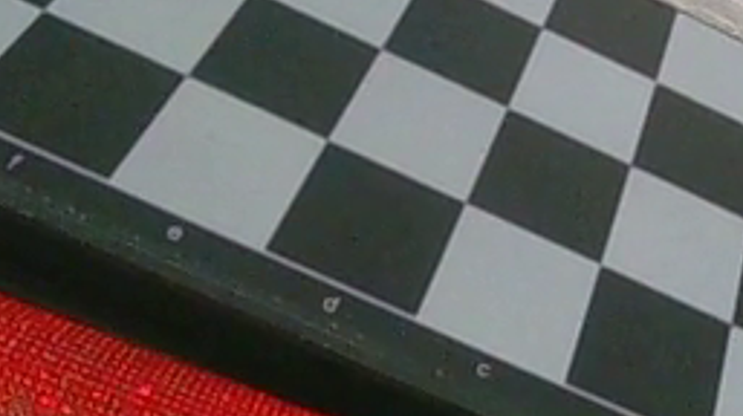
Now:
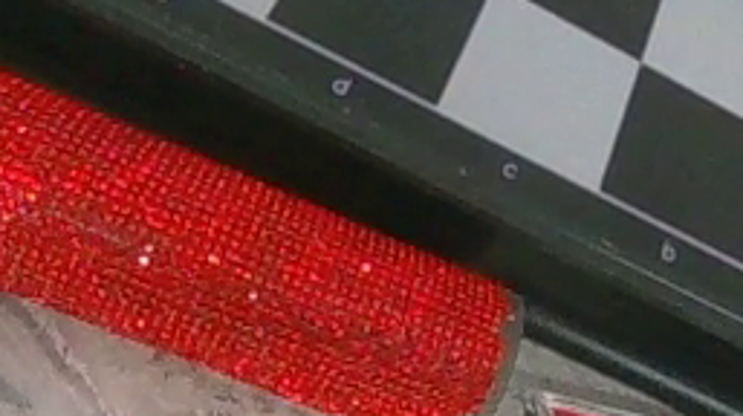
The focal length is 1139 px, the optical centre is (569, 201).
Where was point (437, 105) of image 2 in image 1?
[416, 315]
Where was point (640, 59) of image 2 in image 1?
[600, 262]
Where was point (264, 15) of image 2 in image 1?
[263, 247]
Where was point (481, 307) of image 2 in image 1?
out of view
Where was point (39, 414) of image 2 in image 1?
out of view
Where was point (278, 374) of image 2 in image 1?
out of view
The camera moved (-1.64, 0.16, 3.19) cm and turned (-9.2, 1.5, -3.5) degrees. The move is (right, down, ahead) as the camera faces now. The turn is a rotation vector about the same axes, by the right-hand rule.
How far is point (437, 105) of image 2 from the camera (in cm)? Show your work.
Match in image 1: (416, 315)
Lens distortion: small
Without the rotation = (416, 315) rotated by (9.2, -1.5, 3.5) degrees = (385, 121)
Disparity in x = 385 − 437 = -52 px
Pixels from centre = 385 − 569 = -184 px
Depth = (focal length × move right − pixels from centre × move ahead) ÷ disparity = (1139 × (-1.64) − (-184) × 3.19) ÷ (-52) = (-1867.96 − (-586.96)) ÷ (-52) = -1281 ÷ (-52) = 24.6 cm
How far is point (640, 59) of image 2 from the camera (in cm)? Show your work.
Match in image 1: (600, 262)
Lens distortion: small
Without the rotation = (600, 262) rotated by (9.2, -1.5, 3.5) degrees = (572, 80)
Disparity in x = 572 − 640 = -68 px
Pixels from centre = 572 − 569 = 3 px
Depth = (focal length × move right − pixels from centre × move ahead) ÷ disparity = (1139 × (-1.64) − 3 × 3.19) ÷ (-68) = (-1867.96 − 9.57) ÷ (-68) = -1877.53 ÷ (-68) = 27.6 cm
